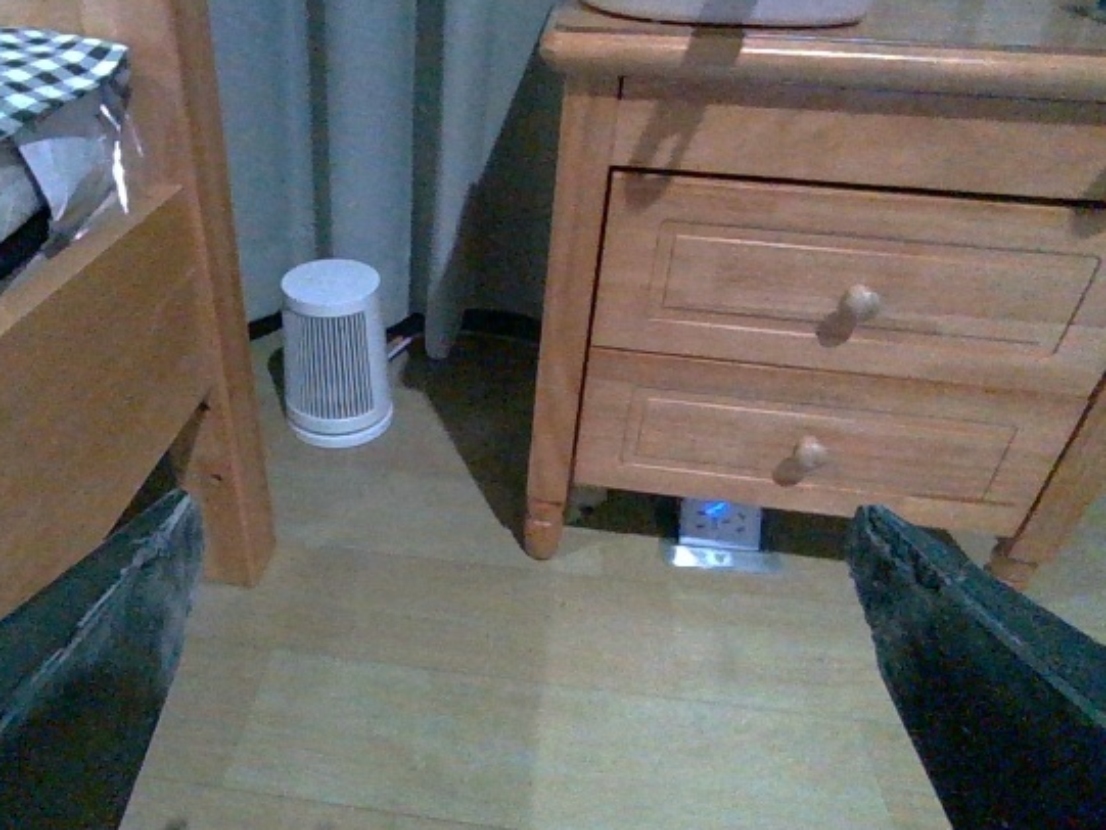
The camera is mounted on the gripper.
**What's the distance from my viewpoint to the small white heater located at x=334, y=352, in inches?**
Approximately 35.5in.

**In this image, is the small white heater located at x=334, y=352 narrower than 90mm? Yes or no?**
No

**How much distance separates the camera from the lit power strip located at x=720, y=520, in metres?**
Close to 0.781m.

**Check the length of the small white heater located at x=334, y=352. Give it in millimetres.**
Around 213mm, longest side.

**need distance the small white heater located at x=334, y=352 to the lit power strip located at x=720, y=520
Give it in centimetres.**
Just about 43.6cm.

